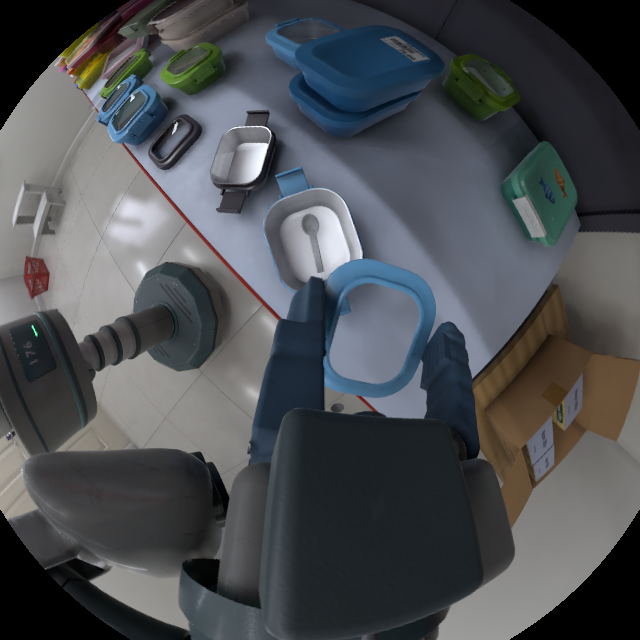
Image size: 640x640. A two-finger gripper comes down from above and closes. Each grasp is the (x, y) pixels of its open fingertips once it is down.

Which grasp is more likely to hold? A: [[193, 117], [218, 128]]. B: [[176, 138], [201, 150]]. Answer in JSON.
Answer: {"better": "B", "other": "finger_hits_object"}

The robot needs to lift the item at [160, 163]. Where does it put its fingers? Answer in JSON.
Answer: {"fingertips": [[155, 169], [199, 118]]}

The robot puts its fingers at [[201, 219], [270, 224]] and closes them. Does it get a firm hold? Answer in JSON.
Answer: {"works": false, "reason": "off_balance"}

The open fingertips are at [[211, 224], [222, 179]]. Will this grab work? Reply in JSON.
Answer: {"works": false, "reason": "finger_hits_object"}

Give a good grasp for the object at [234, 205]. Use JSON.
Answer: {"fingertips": [[209, 188], [276, 190]]}

